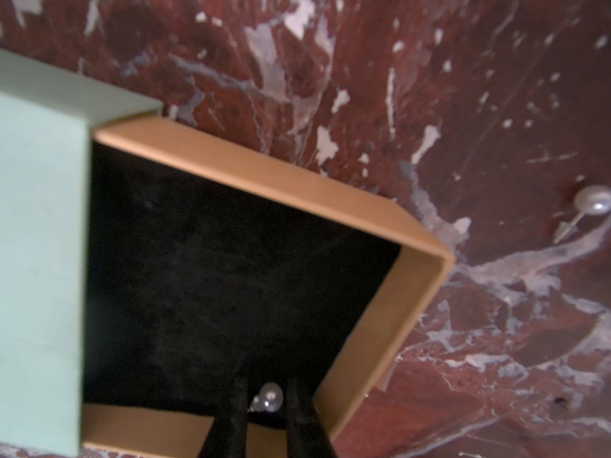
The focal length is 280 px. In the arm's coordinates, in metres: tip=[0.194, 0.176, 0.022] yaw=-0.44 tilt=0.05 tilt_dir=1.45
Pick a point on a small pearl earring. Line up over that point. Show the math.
Small pearl earring: pixel (270, 396)
Spot straight below the gripper: (266, 389)
Gap right in the image ~ 0.002 m
Gap up in the image ~ 0.001 m
Image right, in the arm's axes = (cos(yaw), sin(yaw)) = (cos(-0.44), sin(-0.44)) = (0.905, -0.426)
Image up, in the arm's axes = (-sin(yaw), cos(yaw)) = (0.426, 0.905)
Move = gap right * image right + gap up * image up = 0.002 * (0.905, -0.426) + 0.001 * (0.426, 0.905) = (0.002, 0.000) m
Target = tip + move = (0.194, 0.176) + (0.002, 0.000) = (0.196, 0.176) m
Length of the move = sqrt(0.002**2 + 0.000**2) = 0.002 m
Already lined up (within 0.02 m)? 0.002 < 0.02, so yes
